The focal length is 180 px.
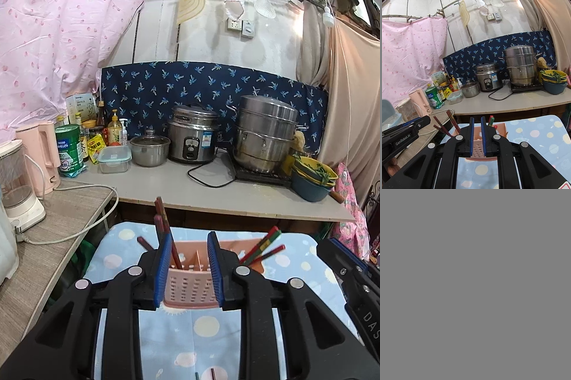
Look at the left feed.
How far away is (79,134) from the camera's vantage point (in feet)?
2.037

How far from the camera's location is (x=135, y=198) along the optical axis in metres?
0.580

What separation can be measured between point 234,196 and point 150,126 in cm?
73.6

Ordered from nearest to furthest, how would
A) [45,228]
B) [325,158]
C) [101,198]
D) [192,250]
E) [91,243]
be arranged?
1. [192,250]
2. [45,228]
3. [101,198]
4. [91,243]
5. [325,158]

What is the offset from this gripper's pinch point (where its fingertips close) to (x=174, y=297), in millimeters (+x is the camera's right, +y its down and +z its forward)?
(-28, 170, 165)

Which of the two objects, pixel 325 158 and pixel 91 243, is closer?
pixel 91 243

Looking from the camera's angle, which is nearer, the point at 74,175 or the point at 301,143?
the point at 74,175

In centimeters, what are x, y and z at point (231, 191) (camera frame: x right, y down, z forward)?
(16.3, 0.4, 68.9)

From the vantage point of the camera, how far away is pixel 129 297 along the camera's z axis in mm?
60

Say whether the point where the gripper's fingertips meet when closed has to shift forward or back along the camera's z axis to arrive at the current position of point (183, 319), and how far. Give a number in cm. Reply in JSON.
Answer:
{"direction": "forward", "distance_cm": 16.0}

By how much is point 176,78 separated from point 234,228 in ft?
2.790

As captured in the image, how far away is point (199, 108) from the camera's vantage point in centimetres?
79.9

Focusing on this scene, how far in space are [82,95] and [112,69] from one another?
0.252 meters

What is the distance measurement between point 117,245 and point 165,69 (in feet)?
3.075

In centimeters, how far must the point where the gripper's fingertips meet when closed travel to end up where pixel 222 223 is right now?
53.2

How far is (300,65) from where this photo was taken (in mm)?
824

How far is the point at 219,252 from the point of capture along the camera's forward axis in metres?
0.095

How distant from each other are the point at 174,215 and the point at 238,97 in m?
0.765

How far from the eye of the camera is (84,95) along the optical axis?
0.806 meters

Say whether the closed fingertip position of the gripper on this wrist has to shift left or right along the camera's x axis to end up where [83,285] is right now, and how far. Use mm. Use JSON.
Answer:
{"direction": "left", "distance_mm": 47}

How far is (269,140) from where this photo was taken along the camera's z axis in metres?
0.657

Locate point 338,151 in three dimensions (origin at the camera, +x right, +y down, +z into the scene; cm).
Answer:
(96.0, -24.4, 84.8)

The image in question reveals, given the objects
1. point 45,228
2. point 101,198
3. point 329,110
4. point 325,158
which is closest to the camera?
point 45,228

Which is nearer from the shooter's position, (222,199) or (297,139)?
(222,199)

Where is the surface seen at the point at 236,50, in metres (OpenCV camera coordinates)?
(0.296, -0.883, 0.851)

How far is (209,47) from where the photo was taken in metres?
0.857

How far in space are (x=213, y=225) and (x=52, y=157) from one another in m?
0.608
